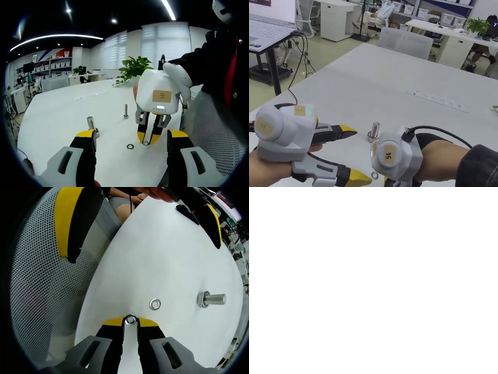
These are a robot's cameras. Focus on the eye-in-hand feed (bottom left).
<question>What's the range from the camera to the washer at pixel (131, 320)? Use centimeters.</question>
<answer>around 12.4 centimeters</answer>
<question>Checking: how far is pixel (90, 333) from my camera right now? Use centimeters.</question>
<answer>around 12.1 centimeters</answer>
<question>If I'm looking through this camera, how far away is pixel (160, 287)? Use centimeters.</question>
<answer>around 13.1 centimeters</answer>
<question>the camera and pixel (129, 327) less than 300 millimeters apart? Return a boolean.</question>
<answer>true</answer>
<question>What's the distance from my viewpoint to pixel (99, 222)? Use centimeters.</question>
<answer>around 12.6 centimeters</answer>
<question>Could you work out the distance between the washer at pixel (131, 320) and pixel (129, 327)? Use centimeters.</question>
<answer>around 1.2 centimeters</answer>
